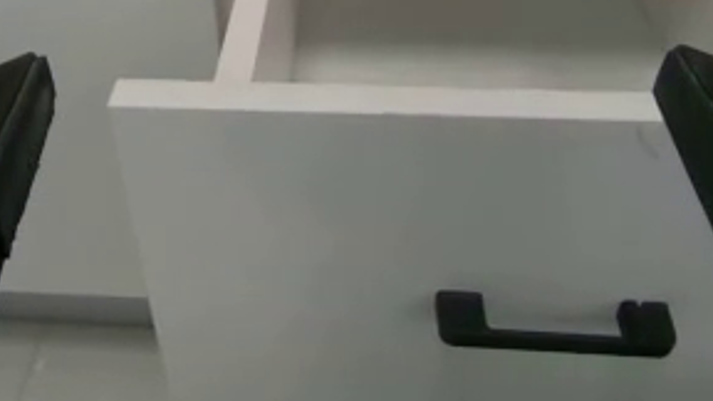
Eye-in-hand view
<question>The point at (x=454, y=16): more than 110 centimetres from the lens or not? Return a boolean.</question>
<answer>false</answer>
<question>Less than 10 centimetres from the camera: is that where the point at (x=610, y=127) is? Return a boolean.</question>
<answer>false</answer>
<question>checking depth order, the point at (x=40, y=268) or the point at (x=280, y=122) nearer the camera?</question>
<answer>the point at (x=280, y=122)</answer>
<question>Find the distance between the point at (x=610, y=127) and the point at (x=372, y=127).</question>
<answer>8.2 centimetres</answer>
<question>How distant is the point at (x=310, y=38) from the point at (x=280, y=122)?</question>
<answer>37.9 centimetres</answer>
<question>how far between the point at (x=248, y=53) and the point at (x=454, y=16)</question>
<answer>31.7 centimetres</answer>
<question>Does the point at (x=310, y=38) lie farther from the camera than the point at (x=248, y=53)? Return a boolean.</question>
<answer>true</answer>
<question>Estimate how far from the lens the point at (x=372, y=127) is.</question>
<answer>28.9 centimetres</answer>
